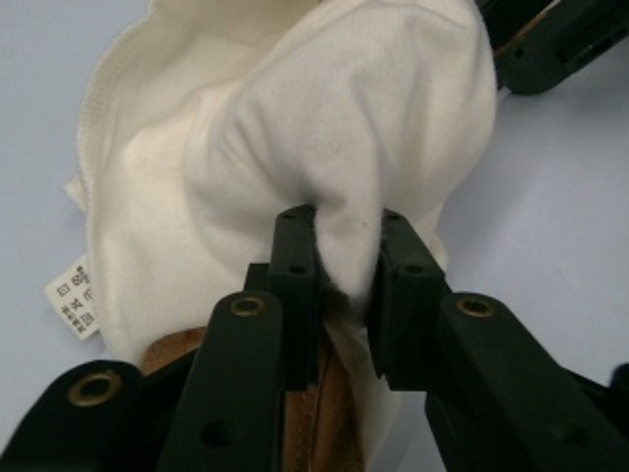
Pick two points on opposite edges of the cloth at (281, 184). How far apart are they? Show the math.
Physical size: about 11.4 cm
Edge pixels: (81, 116), (436, 237)
Size in the image = sqrt((436 - 81)^2 + (237 - 116)^2) = 375 px
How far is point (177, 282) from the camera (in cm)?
11.3
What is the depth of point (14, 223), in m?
0.145
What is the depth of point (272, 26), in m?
0.148
